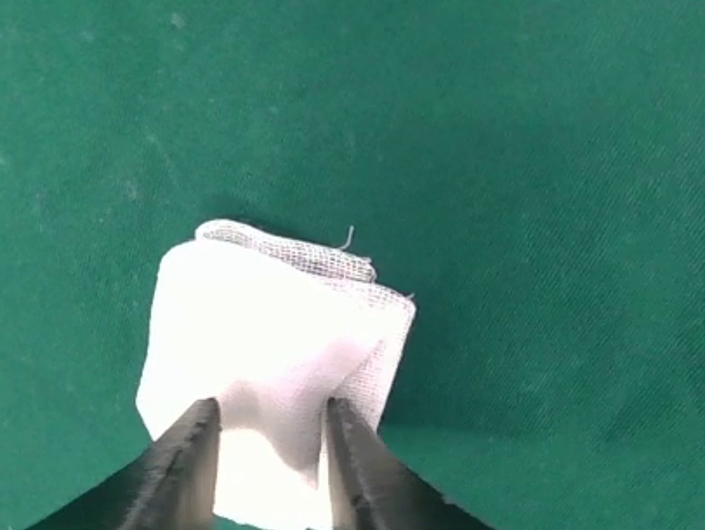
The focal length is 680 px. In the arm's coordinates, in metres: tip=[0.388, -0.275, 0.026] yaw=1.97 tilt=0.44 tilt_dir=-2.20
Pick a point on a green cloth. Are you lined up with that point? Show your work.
Green cloth: pixel (565, 91)
Spot straight below the gripper: (274, 407)
Gap right in the image ~ 0.050 m
Gap up in the image ~ 0.069 m
Image right, in the arm's axes = (cos(yaw), sin(yaw)) = (cos(1.97), sin(1.97)) = (-0.389, 0.921)
Image up, in the arm's axes = (-sin(yaw), cos(yaw)) = (-0.921, -0.389)
Move = gap right * image right + gap up * image up = 0.050 * (-0.389, 0.921) + 0.069 * (-0.921, -0.389) = (-0.083, 0.019) m
Goal = tip + move = (0.388, -0.275) + (-0.083, 0.019) = (0.305, -0.256) m
Length of the move = sqrt((-0.083)**2 + 0.019**2) = 0.085 m
Lined up (within 0.02 m)? 0.085 >= 0.02, so no
